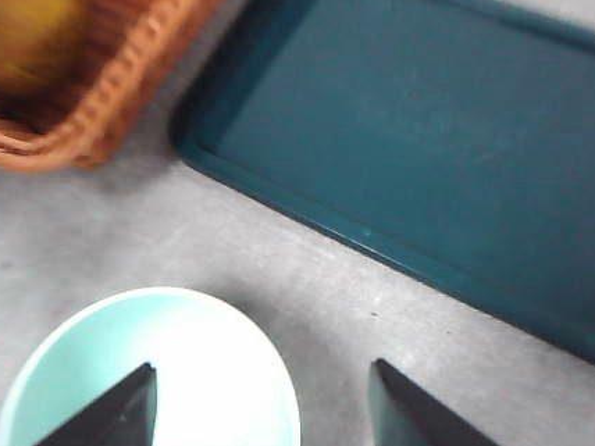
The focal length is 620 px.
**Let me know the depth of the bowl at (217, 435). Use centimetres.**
28.7

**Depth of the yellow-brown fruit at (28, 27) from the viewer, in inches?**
12.9

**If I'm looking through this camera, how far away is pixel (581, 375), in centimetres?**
28.3

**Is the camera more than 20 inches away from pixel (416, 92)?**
no

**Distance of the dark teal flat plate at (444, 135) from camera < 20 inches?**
yes

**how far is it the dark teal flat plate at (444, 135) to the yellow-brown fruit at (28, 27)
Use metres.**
0.226

